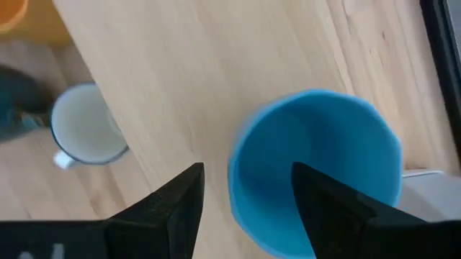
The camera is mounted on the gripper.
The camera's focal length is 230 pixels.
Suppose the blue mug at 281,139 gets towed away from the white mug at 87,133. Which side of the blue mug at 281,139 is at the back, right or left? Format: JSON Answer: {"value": "left"}
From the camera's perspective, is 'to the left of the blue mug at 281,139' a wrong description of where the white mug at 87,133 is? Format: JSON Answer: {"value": "no"}
